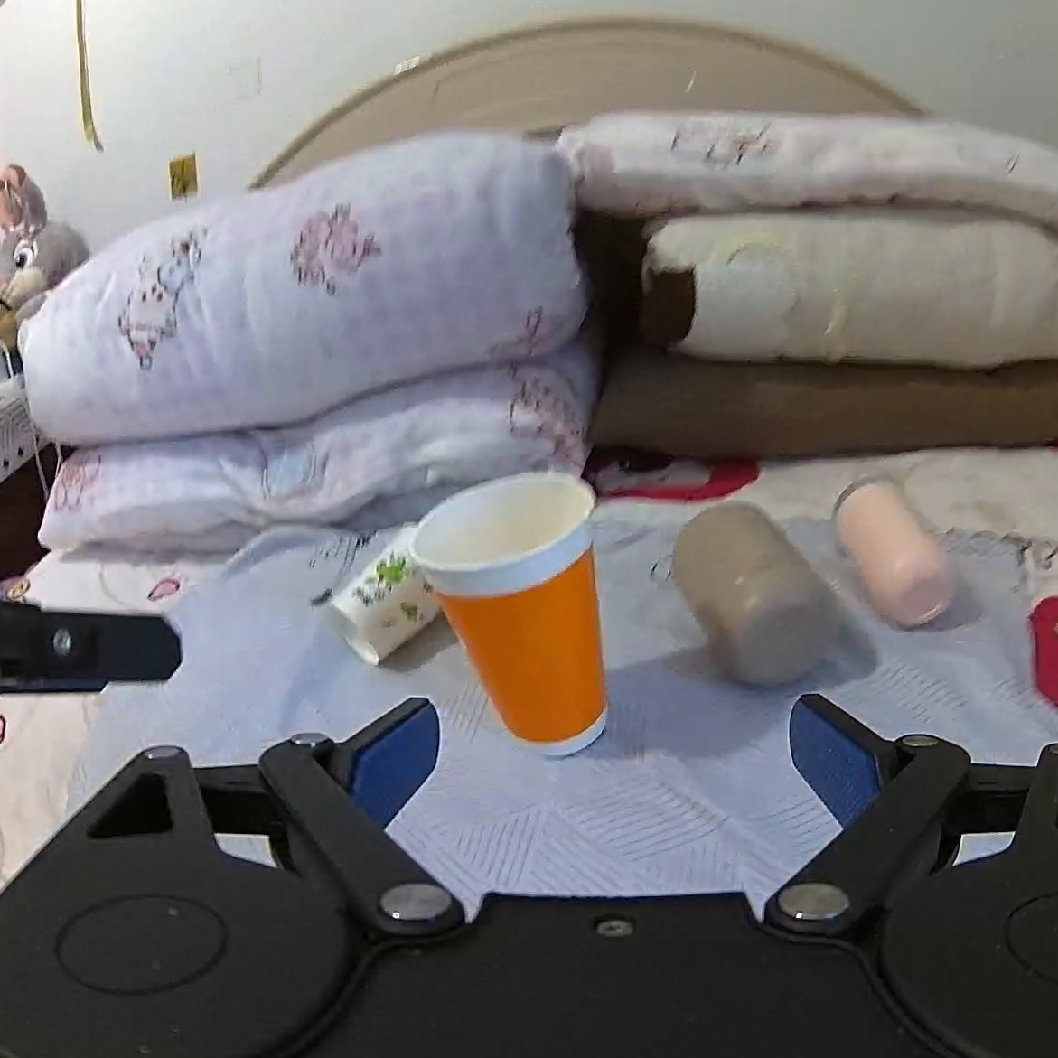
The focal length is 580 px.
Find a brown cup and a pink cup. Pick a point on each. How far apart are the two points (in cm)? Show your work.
Brown cup: pixel (754, 597), depth ~ 27.9 cm
Pink cup: pixel (894, 552), depth ~ 30.7 cm
Gap across the image ~ 9.7 cm
Depth gap = 30.7 - 27.9 = 2.8 cm
Distance = sqrt(gap across the image**2 + depth gap**2) = sqrt(9.7**2 + 2.8**2) = 10.1 cm
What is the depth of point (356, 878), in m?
0.056
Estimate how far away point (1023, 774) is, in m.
0.076
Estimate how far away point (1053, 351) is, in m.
0.472
